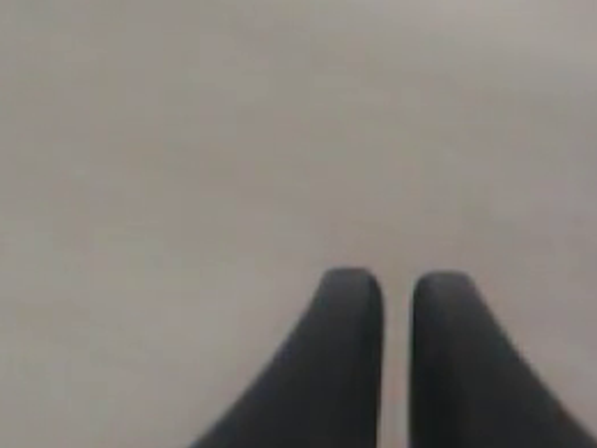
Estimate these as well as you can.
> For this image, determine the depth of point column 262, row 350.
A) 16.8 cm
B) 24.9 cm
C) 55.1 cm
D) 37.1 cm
D)
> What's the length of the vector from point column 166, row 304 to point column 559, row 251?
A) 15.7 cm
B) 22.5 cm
A)
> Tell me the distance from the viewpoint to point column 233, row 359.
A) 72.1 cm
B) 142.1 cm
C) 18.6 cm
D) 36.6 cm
D)
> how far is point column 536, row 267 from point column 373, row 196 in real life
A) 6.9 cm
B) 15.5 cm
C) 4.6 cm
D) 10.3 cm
A)
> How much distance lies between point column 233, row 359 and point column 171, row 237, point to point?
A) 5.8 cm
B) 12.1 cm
A)
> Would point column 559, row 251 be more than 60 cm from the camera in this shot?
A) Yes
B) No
B)
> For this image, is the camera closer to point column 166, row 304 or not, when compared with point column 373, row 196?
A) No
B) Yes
B)
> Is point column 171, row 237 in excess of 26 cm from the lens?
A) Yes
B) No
A)
